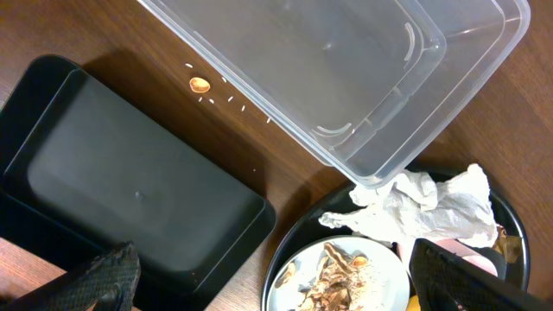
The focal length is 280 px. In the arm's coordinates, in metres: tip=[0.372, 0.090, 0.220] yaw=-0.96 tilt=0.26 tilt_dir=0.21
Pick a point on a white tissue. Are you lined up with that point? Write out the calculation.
White tissue: pixel (417, 208)
Where the gripper would land: (256, 142)
Gap right in the image: about 0.181 m
Gap up in the image: about -0.071 m
Image right, in the arm's axes = (cos(yaw), sin(yaw)) = (cos(-0.96), sin(-0.96)) = (0.574, -0.819)
Image up, in the arm's axes = (-sin(yaw), cos(yaw)) = (0.819, 0.574)
Move = gap right * image right + gap up * image up = 0.181 * (0.574, -0.819) + (-0.071) * (0.819, 0.574) = (0.046, -0.189) m
Target = tip + move = (0.372, 0.090) + (0.046, -0.189) = (0.418, -0.099) m
Distance to move = sqrt(0.046^2 + (-0.189)^2) = 0.195 m
Lined up (within 0.02 m)? 0.195 >= 0.02, so no
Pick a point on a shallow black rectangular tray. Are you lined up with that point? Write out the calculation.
Shallow black rectangular tray: pixel (83, 145)
Where the gripper would land: (256, 142)
Gap right in the image: about -0.186 m
Gap up in the image: about -0.002 m
Image right, in the arm's axes = (cos(yaw), sin(yaw)) = (cos(-0.96), sin(-0.96)) = (0.574, -0.819)
Image up, in the arm's axes = (-sin(yaw), cos(yaw)) = (0.819, 0.574)
Move = gap right * image right + gap up * image up = -0.186 * (0.574, -0.819) + (-0.002) * (0.819, 0.574) = (-0.108, 0.151) m
Target = tip + move = (0.372, 0.090) + (-0.108, 0.151) = (0.264, 0.241) m
Distance to move = sqrt((-0.108)^2 + 0.151^2) = 0.186 m
Lined up (within 0.02 m)? 0.186 >= 0.02, so no
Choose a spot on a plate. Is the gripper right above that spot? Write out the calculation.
Plate: pixel (389, 293)
Where the gripper would land: (256, 142)
Gap right in the image: about 0.173 m
Gap up in the image: about -0.201 m
Image right, in the arm's axes = (cos(yaw), sin(yaw)) = (cos(-0.96), sin(-0.96)) = (0.574, -0.819)
Image up, in the arm's axes = (-sin(yaw), cos(yaw)) = (0.819, 0.574)
Move = gap right * image right + gap up * image up = 0.173 * (0.574, -0.819) + (-0.201) * (0.819, 0.574) = (-0.065, -0.257) m
Target = tip + move = (0.372, 0.090) + (-0.065, -0.257) = (0.307, -0.167) m
Distance to move = sqrt((-0.065)^2 + (-0.257)^2) = 0.265 m
Lined up (within 0.02 m)? 0.265 >= 0.02, so no
